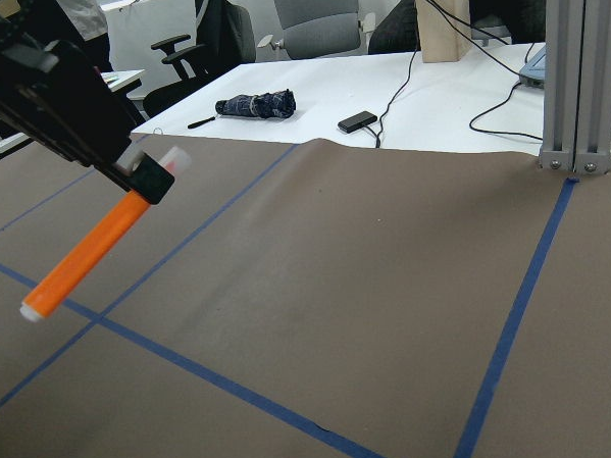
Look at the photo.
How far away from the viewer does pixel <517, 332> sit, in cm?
37.2 cm, roughly.

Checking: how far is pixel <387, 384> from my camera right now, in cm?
Estimated at 36.5 cm.

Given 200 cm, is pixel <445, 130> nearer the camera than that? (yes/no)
yes

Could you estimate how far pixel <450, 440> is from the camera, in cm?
Depth: 31.9 cm.

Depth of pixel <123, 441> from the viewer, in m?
Pixel <123, 441> sits about 0.385 m away.

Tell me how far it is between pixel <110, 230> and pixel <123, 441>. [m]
It comes to 0.213 m.

